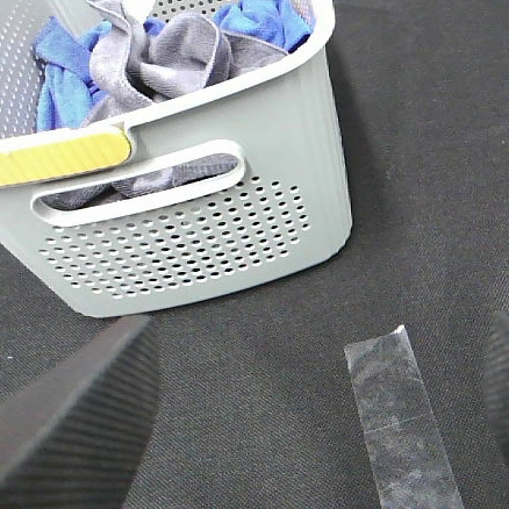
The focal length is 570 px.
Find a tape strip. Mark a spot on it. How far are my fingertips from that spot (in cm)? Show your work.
Where the fingertips would meet: at (320, 355), depth ≈ 12.1 cm
Tape strip: at (400, 415), depth ≈ 35.7 cm
Forward = object depth - fingertip depth = 35.7 - 12.1 = 23.6 cm
Right of the fingertips ≈ 4.9 cm
Down from the fingertips ≈ 9.9 cm
Straight-line distance = sqrt(forward^2 + right^2 + down^2) = sqrt(23.6^2 + 4.9^2 + 9.9^2) = 26.1 cm
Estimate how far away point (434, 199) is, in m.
0.460
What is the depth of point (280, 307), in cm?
42.1
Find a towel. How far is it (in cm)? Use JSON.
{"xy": [171, 56], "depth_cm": 48.6}
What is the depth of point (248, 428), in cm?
36.9
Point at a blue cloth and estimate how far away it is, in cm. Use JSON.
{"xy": [259, 20], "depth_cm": 51.2}
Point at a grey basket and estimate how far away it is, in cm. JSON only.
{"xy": [195, 231], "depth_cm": 36.5}
